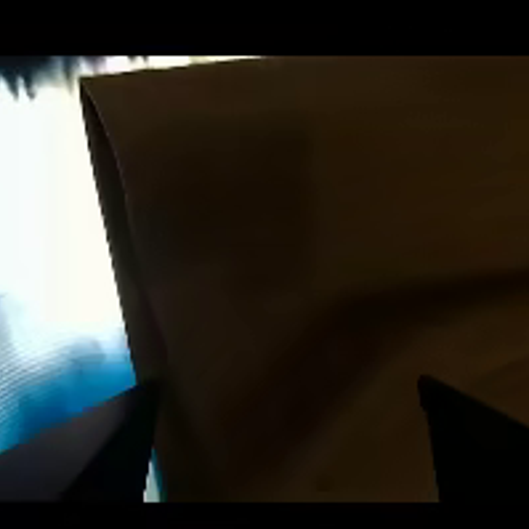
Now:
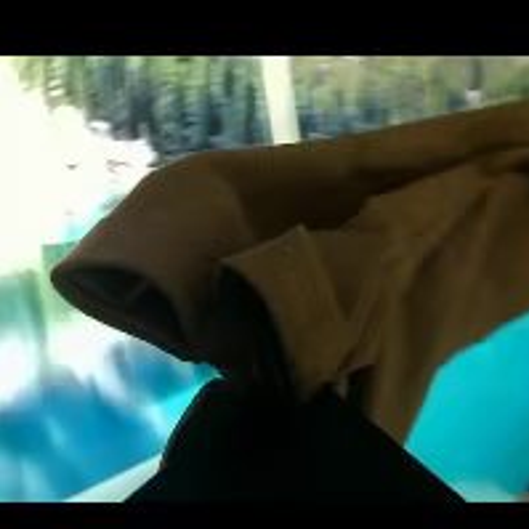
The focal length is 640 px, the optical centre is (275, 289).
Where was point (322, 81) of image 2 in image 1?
out of view
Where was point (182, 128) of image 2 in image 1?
out of view
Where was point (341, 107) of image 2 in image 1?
out of view
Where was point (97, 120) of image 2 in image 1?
out of view
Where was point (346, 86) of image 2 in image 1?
out of view
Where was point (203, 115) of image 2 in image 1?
out of view
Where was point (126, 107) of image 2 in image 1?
out of view
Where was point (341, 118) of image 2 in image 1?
out of view
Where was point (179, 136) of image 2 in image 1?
out of view
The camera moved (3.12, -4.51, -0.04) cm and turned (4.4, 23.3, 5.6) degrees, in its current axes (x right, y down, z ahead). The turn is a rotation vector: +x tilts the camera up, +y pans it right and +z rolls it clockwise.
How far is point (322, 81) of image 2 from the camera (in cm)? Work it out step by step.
Match in image 1: out of view, so can't triangulate
Estimated depth ~ 36.6 cm
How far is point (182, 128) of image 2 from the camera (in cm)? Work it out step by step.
Match in image 1: out of view, so can't triangulate
Estimated depth ~ 30.7 cm
